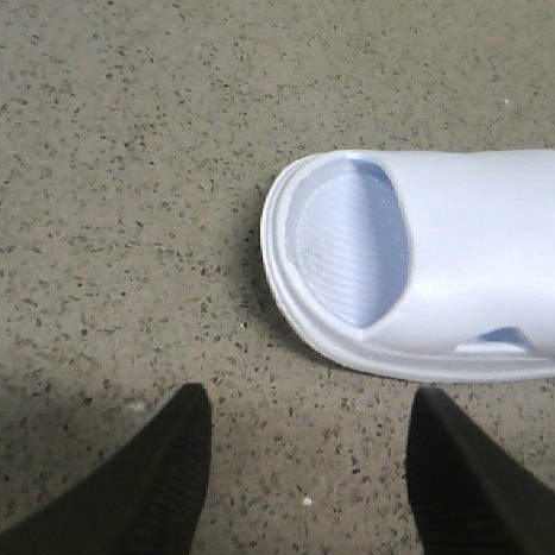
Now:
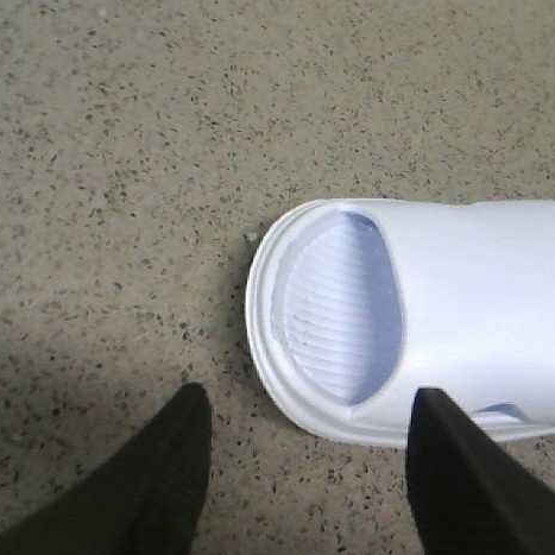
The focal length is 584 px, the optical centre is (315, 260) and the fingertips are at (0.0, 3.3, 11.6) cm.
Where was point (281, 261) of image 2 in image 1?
[293, 195]
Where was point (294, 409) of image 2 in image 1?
[309, 330]
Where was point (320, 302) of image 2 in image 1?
[330, 241]
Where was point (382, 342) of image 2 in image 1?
[390, 279]
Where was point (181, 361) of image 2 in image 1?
[200, 294]
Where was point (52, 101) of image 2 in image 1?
[75, 60]
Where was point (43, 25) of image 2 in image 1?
out of view
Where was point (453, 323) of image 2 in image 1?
[457, 253]
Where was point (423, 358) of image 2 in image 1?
[430, 283]
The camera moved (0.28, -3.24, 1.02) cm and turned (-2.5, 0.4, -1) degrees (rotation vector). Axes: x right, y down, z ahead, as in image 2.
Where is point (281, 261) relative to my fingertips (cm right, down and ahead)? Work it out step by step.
Match in image 1: (293, 195)
Lens distortion: small
Corrected for the turn = (293, 195) rotated by (2.5, -0.4, 1) degrees = (290, 169)
Shift in y = 169 - 261 = -92 px
Pixels from centre = 169 - 260 = -91 px
Depth = (focal length * move down - pixels from centre * move ahead) / shift = (584 * (-3.24) - (-91) * 1.02) / (-92) = (-1892.16 - (-92.82)) / (-92) = -1799.34 / (-92) = 19.6 cm
Right of the camera = (x - centre x) * depth / focal length = (281 - 315) * 19.6 / 584 = -1.1 cm
Down from the camera = (y - centre y) * depth / focal length = (261 - 260) * 19.6 / 584 = 0.0 cm
From the fingertips = (right, down, depth) - fingertips = (-1.1, 0.0, 19.6) - (0.0, 3.3, 11.6) = (-1.1, -3.3, 8.0) cm
Is that point where the fingertips would close? no
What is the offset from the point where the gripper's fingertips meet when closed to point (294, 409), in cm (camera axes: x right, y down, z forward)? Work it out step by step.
Match in image 1: (309, 330)
Lens distortion: small
Corrected for the turn = (309, 330) rotated by (2.5, -0.4, 1) degrees = (304, 304)
Shift in y = 304 - 409 = -105 px
Pixels from centre = 304 - 260 = 44 px
Depth = (focal length * move down - pixels from centre * move ahead) / shift = (584 * (-3.24) - 44 * 1.02) / (-105) = (-1892.16 - 44.88) / (-105) = -1937.04 / (-105) = 18.4 cm
Right of the camera = (x - centre x) * depth / focal length = (294 - 315) * 18.4 / 584 = -0.7 cm
Down from the camera = (y - centre y) * depth / focal length = (409 - 260) * 18.4 / 584 = 4.7 cm
From the fingertips = (right, down, depth) - fingertips = (-0.7, 4.7, 18.4) - (0.0, 3.3, 11.6) = (-0.7, 1.4, 6.8) cm
Is that point where the fingertips would close? no
